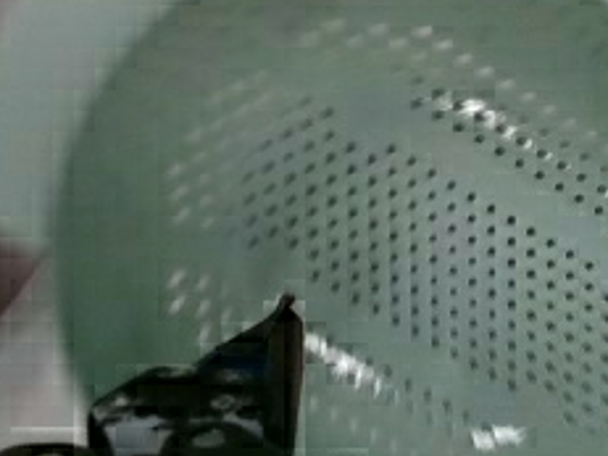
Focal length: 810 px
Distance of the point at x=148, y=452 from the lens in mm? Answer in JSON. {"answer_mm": 105}
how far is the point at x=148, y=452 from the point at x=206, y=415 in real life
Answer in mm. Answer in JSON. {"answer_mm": 10}
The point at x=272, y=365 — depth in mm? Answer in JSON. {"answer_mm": 131}
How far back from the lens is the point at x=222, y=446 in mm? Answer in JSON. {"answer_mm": 103}
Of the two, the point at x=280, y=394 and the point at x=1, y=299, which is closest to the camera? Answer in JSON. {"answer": "point at x=280, y=394"}
